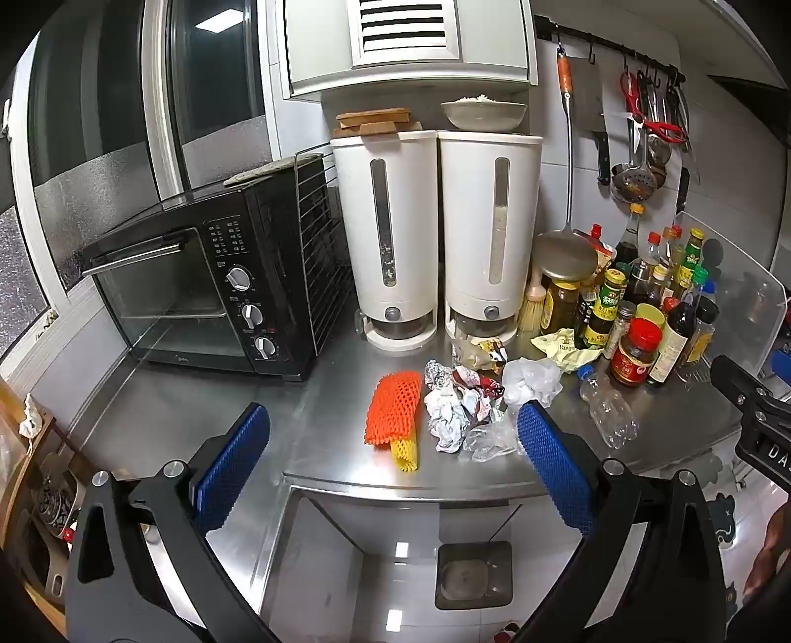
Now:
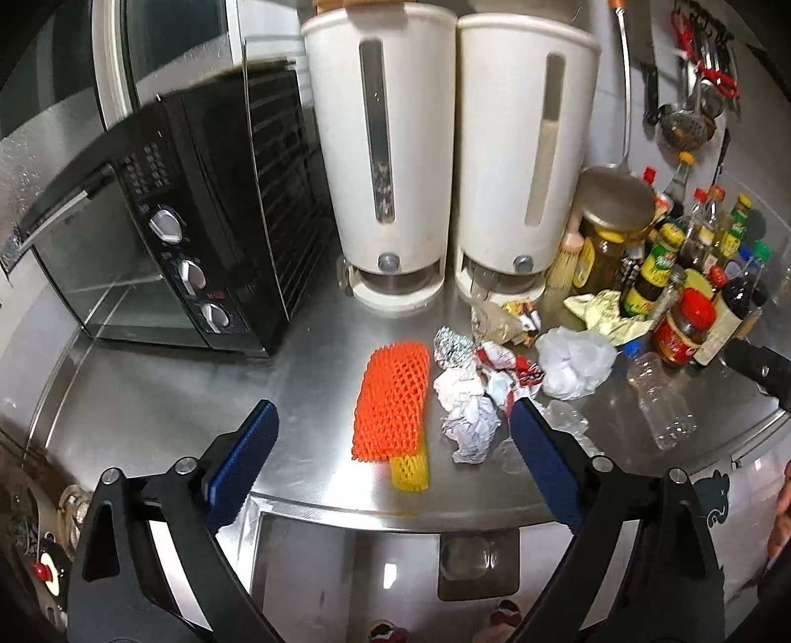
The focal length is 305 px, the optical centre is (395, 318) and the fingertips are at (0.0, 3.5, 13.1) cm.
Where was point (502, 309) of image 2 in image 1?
[475, 346]
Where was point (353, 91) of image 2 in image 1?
[367, 194]
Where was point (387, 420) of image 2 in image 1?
[390, 415]
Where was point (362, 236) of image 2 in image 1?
[373, 295]
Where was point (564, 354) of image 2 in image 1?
[518, 375]
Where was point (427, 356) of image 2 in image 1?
[420, 379]
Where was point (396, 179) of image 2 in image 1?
[397, 255]
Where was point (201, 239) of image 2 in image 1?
[264, 290]
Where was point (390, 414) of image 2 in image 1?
[393, 411]
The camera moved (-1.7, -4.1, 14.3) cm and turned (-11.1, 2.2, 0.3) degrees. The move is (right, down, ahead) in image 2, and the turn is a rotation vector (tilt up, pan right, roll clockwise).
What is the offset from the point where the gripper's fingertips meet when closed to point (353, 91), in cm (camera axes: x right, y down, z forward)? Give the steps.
In image 1: (367, 194)
Lens distortion: too large to triangulate
Estimated depth ≈ 22.4 cm
Right of the camera ≈ -4.0 cm
Down from the camera ≈ -21.1 cm
Offset = (right, down, depth) - fingertips = (-4.0, -21.1, 22.4) - (0.0, 3.5, 13.1) = (-4.0, -24.6, 9.3) cm
Would the fingertips close on that exact spot? no
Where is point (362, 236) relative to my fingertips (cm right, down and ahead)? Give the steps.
In image 1: (373, 295)
Lens distortion: small
Without the rotation = (373, 295) rotated by (11.1, -2.2, -0.3) degrees = (360, 234)
Parallax in x = 360 - 362 = -2 px, too small to triangulate
Estimated depth ≈ 35.7 cm
Right of the camera ≈ -4.1 cm
Down from the camera ≈ -9.9 cm
Offset = (right, down, depth) - fingertips = (-4.1, -9.9, 35.7) - (0.0, 3.5, 13.1) = (-4.1, -13.4, 22.6) cm
Would the fingertips close on that exact spot? no
